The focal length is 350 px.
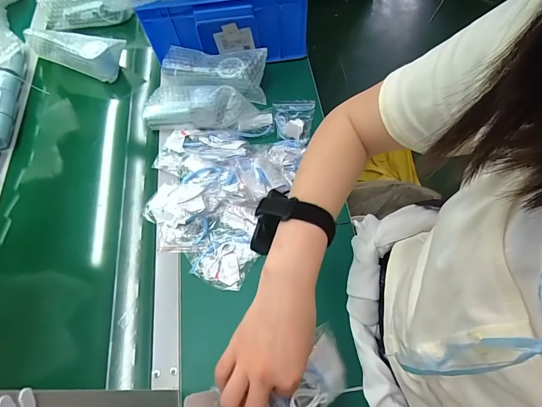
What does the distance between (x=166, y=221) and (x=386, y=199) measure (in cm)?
76.2

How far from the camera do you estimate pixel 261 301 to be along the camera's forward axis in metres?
0.306

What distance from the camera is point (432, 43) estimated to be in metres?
1.972

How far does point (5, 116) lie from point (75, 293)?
42.3cm

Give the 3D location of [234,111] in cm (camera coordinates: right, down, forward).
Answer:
(-7.1, -17.8, 67.2)

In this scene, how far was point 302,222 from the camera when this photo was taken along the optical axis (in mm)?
323

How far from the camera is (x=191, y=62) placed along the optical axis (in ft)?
2.343

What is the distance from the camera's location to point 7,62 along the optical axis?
0.772 meters

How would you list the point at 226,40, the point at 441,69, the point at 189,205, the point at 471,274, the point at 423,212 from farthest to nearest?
the point at 226,40
the point at 189,205
the point at 423,212
the point at 441,69
the point at 471,274

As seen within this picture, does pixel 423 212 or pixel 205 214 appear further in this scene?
pixel 205 214

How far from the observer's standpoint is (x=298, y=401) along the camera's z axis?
0.331 m

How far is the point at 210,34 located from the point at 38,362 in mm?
760

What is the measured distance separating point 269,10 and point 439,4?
1692 mm

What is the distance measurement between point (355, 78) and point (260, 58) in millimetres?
1200

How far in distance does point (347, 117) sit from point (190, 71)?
1.525 ft

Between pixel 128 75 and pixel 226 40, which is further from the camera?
pixel 128 75

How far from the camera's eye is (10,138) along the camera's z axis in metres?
0.742

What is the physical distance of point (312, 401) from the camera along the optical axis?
1.096ft

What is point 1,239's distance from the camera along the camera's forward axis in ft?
2.286

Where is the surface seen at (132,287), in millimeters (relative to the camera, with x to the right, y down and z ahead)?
(-226, 137, 575)

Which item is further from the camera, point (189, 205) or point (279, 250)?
point (189, 205)

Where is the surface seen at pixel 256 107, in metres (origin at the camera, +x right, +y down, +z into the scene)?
(-0.029, -0.201, 0.726)

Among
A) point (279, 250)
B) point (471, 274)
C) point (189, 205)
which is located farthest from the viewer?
point (189, 205)
